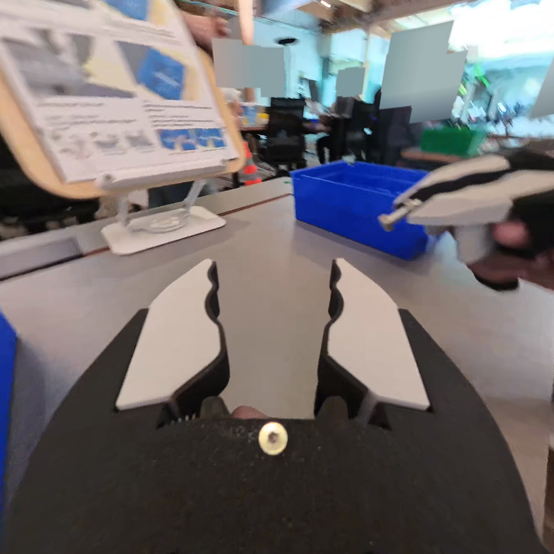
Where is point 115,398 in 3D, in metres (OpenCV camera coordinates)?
(-0.042, 0.031, 0.060)

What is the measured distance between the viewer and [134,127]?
0.359 meters

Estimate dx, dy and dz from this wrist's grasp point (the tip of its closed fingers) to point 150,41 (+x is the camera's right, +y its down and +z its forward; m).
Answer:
(-0.207, -0.376, 0.238)

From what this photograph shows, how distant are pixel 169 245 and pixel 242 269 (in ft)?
0.550

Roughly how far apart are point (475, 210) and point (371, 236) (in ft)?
0.903

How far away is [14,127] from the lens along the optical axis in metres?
0.282

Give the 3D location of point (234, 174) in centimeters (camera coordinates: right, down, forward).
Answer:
(-53.4, -129.6, 293.6)

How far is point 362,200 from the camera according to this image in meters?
0.399

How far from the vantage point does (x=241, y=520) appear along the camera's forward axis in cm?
3.9

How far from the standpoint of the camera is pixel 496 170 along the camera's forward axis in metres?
0.175

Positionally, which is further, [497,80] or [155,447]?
[497,80]

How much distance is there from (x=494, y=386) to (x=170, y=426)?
0.952 ft

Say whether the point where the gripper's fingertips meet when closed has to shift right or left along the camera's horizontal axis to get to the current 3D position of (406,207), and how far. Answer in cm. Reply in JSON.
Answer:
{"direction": "right", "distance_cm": 10.1}

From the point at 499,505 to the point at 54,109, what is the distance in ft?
1.627

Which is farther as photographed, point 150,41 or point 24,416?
point 150,41

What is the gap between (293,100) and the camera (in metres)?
2.473

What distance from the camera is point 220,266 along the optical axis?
1.260 feet

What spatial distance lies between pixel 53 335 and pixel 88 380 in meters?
0.287

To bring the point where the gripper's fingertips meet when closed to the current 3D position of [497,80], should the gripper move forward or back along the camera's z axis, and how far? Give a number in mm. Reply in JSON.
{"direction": "forward", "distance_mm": 3511}

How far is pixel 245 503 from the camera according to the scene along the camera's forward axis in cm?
4.1

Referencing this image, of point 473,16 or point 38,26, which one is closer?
point 38,26

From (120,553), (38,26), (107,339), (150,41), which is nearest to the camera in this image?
(120,553)

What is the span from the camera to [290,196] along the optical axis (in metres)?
0.695

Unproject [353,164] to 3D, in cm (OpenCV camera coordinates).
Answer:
(19.6, -28.9, 59.8)

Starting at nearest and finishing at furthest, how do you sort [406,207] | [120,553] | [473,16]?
[120,553] < [406,207] < [473,16]

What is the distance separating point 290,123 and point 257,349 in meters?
2.994

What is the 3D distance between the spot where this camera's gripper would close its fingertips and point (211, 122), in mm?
425
